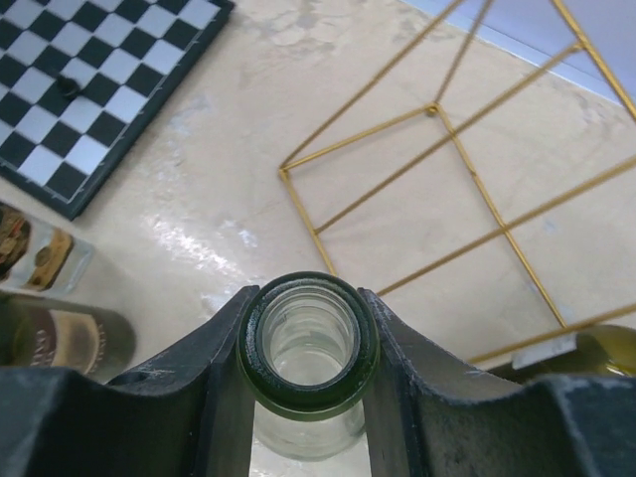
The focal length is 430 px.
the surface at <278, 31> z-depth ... 528mm
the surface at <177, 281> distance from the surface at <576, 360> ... 362mm
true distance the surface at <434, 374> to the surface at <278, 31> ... 534mm
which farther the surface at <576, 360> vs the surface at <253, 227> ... the surface at <253, 227>
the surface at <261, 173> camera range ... 482mm
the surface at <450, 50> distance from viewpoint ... 524mm
